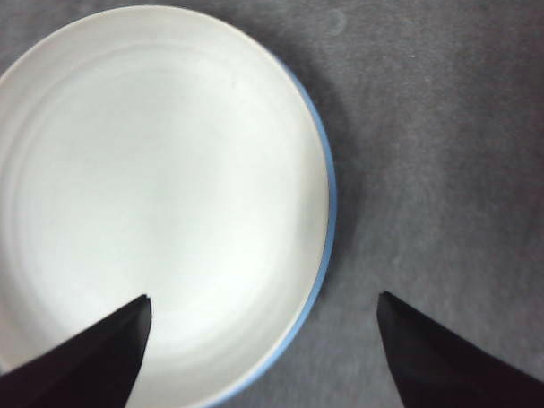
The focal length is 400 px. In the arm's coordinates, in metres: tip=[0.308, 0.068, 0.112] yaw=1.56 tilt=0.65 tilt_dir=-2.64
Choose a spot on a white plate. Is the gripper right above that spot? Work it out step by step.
White plate: pixel (150, 192)
Where the gripper would land: (314, 300)
Offset right in the image ≈ -0.099 m
Offset up in the image ≈ 0.058 m
Image right, in the arm's axes = (cos(yaw), sin(yaw)) = (cos(1.56), sin(1.56)) = (0.011, 1.000)
Image up, in the arm's axes = (-sin(yaw), cos(yaw)) = (-1.000, 0.011)
Move = offset right × image right + offset up × image up = -0.099 × (0.011, 1.000) + 0.058 × (-1.000, 0.011) = (-0.059, -0.098) m
New position = tip + move = (0.308, 0.068) + (-0.059, -0.098) = (0.249, -0.030) m
Distance to move = √((-0.059)² + (-0.098)²) = 0.114 m
Lined up (within 0.02 m)? 0.114 ≥ 0.02, so no
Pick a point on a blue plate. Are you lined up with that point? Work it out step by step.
Blue plate: pixel (327, 202)
Where the gripper would land: (314, 300)
Offset right in the image ≈ 0.007 m
Offset up in the image ≈ 0.044 m
Image right, in the arm's axes = (cos(yaw), sin(yaw)) = (cos(1.56), sin(1.56)) = (0.011, 1.000)
Image up, in the arm's axes = (-sin(yaw), cos(yaw)) = (-1.000, 0.011)
Move = offset right × image right + offset up × image up = 0.007 × (0.011, 1.000) + 0.044 × (-1.000, 0.011) = (-0.044, 0.007) m
New position = tip + move = (0.308, 0.068) + (-0.044, 0.007) = (0.264, 0.075) m
Distance to move = √((-0.044)² + 0.007²) = 0.045 m
Lined up (within 0.02 m)? 0.045 ≥ 0.02, so no
